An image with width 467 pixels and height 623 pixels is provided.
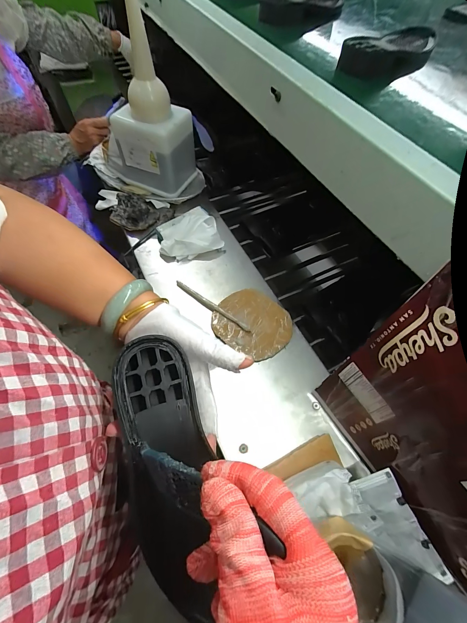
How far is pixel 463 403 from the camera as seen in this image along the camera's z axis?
0.859ft

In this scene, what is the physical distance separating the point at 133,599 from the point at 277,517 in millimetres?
1239

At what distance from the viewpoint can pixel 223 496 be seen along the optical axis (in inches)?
5.36

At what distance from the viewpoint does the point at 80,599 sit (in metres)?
0.204

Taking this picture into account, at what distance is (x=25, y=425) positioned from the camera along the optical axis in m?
0.160

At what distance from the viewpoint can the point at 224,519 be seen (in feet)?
0.436

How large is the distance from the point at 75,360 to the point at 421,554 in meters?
0.481

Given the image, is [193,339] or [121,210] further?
[121,210]

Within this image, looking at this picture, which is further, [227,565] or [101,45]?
[101,45]

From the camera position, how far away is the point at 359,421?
0.399 m

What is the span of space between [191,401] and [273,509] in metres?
0.111

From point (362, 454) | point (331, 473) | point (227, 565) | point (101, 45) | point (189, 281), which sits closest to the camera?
point (227, 565)

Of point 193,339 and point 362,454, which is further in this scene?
point 362,454

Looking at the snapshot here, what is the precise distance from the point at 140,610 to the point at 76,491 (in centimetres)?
116.6

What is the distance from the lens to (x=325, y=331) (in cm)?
55.9

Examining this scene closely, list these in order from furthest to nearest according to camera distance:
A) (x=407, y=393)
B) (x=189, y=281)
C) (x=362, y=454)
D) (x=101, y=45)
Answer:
(x=101, y=45) > (x=189, y=281) > (x=362, y=454) > (x=407, y=393)

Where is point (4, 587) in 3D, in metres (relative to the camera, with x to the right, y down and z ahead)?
(-0.111, 0.134, 0.130)

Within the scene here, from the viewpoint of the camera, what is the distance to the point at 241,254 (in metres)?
0.652

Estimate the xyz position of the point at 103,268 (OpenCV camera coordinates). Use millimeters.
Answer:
(-129, -42, 266)

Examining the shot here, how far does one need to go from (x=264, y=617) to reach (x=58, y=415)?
0.157 metres

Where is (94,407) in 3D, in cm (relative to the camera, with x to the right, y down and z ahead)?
(-11.4, 7.9, 22.0)

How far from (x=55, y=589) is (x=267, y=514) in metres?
0.119

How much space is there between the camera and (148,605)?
0.914 m
